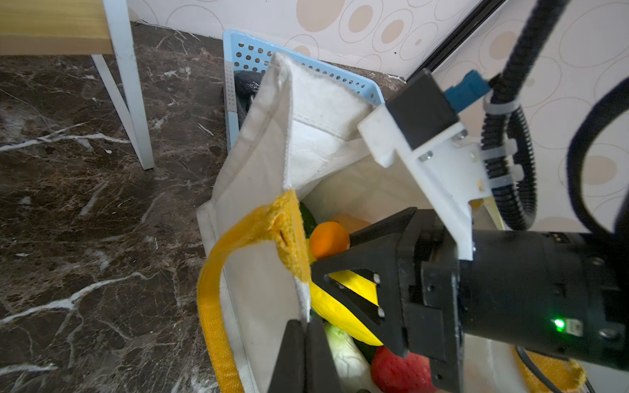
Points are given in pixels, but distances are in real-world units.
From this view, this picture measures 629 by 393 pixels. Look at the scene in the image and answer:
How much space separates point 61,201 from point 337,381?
31.5 centimetres

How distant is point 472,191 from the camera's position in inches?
5.22

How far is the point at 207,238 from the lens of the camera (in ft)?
0.89

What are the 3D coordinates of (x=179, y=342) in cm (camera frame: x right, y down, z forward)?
(-13.8, 13.9, 23.3)

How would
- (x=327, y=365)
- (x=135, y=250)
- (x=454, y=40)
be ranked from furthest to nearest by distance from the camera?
(x=454, y=40) > (x=135, y=250) > (x=327, y=365)

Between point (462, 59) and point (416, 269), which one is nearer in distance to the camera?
point (416, 269)

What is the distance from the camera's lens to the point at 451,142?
0.13 metres

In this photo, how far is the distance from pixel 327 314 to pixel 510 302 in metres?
0.13

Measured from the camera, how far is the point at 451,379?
0.12 meters

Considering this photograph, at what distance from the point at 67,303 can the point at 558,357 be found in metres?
0.35

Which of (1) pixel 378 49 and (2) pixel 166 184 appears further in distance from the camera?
(1) pixel 378 49

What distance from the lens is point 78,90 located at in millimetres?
278

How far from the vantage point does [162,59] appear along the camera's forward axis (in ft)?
1.16

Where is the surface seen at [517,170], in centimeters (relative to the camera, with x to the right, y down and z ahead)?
(10.5, -1.3, 12.8)

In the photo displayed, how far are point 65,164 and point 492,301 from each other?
1.267 feet

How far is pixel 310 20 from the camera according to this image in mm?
495

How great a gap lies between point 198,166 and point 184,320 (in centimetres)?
17.8

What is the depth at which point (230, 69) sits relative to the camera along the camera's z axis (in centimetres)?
30.1

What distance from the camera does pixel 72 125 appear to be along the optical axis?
10.21 inches

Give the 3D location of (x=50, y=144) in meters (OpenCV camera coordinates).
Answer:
(-0.288, -0.053, 0.243)

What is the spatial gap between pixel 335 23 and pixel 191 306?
22.37 inches

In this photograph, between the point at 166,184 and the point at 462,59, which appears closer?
the point at 166,184

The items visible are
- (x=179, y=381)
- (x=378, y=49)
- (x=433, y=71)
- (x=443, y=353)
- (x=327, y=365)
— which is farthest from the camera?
(x=433, y=71)
